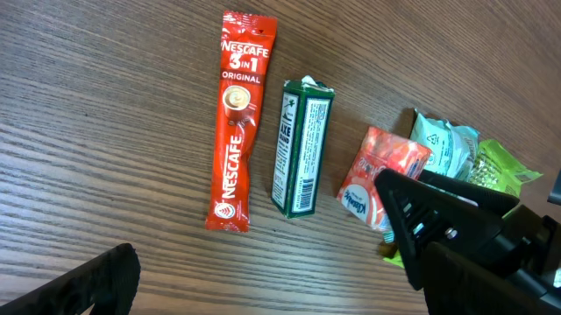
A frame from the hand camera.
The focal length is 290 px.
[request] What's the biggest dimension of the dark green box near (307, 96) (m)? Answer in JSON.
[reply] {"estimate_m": 0.099}
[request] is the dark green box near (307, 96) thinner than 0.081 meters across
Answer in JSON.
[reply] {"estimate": true}
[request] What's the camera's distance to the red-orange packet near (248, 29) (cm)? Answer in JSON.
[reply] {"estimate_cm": 17.8}
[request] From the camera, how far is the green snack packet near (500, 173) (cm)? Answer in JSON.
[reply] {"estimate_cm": 29.8}
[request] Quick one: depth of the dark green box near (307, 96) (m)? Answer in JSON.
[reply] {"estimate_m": 0.181}
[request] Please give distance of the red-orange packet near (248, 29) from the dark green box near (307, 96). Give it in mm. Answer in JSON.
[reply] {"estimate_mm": 56}
